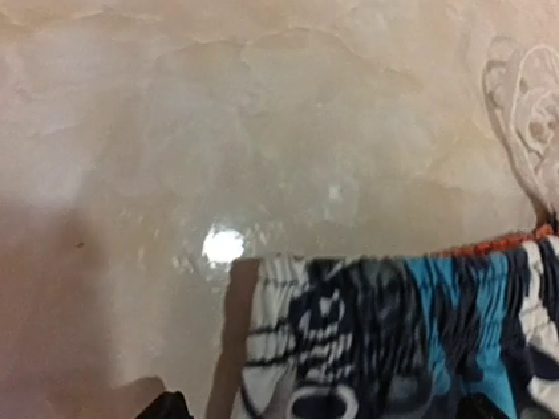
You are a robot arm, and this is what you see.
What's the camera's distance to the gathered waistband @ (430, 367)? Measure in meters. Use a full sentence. The distance from the camera to the gathered waistband @ (430, 367) is 0.094 m.
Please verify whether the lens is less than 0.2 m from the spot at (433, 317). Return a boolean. True
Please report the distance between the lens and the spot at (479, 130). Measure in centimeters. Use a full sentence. In camera coordinates, the spot at (479, 130) has a depth of 15.7 cm.
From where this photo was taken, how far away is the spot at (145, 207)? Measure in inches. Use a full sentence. The spot at (145, 207) appears at a camera distance of 4.6 in.
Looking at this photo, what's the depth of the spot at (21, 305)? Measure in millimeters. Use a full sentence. The distance between the lens and the spot at (21, 305) is 104 mm.
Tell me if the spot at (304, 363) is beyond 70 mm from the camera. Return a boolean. True
